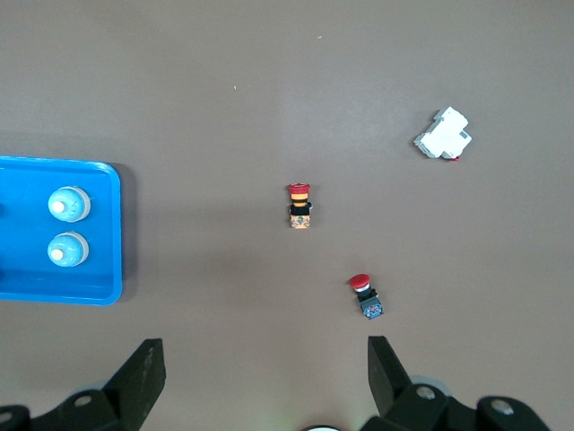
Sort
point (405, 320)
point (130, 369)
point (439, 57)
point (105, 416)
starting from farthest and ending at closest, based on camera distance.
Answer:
1. point (405, 320)
2. point (439, 57)
3. point (130, 369)
4. point (105, 416)

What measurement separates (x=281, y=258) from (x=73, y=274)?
398mm

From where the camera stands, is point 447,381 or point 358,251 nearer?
point 358,251

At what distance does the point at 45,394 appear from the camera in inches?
27.84

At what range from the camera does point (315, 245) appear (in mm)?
647

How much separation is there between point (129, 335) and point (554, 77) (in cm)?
91.2

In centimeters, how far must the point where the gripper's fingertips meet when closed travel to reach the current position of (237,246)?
49.2

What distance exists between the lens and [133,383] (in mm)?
119

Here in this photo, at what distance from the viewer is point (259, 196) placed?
63.2 centimetres

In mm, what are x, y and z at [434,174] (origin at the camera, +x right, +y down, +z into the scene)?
(263, -76, 624)

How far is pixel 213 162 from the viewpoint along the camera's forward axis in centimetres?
62.2

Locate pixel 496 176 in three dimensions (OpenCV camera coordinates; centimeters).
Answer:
(37.6, -7.3, 62.3)

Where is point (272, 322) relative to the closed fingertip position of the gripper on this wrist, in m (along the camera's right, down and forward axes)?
(-0.022, 0.146, 0.510)

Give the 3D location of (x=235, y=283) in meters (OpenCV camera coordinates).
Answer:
(-0.102, 0.126, 0.660)

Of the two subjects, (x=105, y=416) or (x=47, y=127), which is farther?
(x=47, y=127)

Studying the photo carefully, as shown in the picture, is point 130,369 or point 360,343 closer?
point 130,369

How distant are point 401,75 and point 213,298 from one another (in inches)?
20.85

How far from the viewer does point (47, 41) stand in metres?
0.589

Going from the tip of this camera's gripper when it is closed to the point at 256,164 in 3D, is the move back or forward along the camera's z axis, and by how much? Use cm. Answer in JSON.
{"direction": "forward", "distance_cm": 45.9}

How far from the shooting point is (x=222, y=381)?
69.7 centimetres

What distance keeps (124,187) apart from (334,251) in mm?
405

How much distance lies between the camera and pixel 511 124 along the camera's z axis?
0.608 metres

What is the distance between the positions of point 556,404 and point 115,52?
1077 mm

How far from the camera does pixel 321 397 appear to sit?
701 millimetres

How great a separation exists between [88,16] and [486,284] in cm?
85.9

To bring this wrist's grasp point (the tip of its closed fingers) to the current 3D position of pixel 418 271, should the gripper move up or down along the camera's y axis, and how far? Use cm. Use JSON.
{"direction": "down", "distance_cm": 4.4}

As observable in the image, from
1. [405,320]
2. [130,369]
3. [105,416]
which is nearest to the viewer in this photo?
[105,416]
